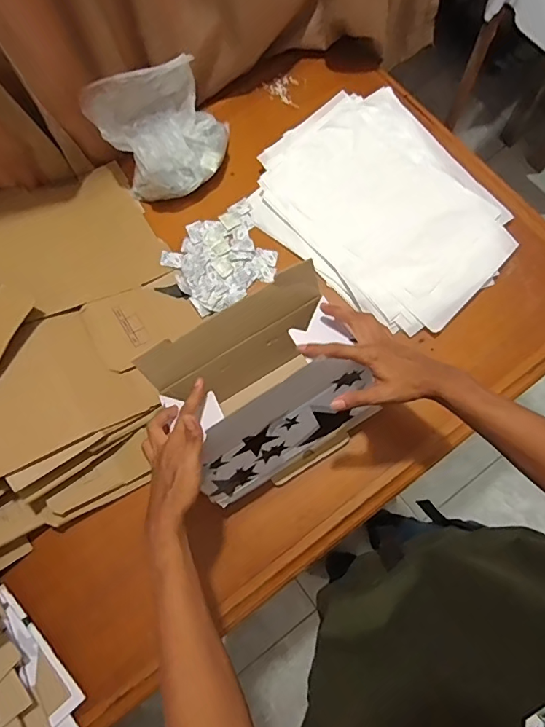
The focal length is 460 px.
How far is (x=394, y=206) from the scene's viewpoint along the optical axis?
0.79 m

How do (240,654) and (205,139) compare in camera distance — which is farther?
(240,654)

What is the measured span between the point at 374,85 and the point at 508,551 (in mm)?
867

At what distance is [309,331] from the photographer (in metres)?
0.62

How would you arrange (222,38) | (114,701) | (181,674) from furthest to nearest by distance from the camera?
(222,38) > (114,701) > (181,674)

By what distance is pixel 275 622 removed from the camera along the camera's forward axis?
1.37 meters

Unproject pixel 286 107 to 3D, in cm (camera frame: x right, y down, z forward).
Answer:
(2.8, -50.6, 90.7)

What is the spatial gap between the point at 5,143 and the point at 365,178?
23.18 inches

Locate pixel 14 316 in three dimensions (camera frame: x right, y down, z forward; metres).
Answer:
(-0.393, -0.072, 0.701)

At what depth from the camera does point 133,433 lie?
726mm

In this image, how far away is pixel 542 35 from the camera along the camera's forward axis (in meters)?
0.94

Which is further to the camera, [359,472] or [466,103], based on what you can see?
[466,103]

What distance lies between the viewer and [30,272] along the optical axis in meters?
0.73

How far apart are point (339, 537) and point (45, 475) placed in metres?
0.45

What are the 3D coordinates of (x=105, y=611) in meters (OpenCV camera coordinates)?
(-0.260, 0.386, 0.715)

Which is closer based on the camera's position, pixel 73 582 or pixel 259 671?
pixel 73 582

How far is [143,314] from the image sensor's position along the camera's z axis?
2.572 ft

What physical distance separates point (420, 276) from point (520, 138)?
1298 millimetres

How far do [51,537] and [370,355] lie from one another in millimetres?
574

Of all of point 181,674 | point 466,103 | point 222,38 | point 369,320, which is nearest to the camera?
point 181,674

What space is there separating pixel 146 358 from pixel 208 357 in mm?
84

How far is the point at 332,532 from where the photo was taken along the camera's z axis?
707 millimetres

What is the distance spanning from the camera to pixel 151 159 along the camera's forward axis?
76.6cm
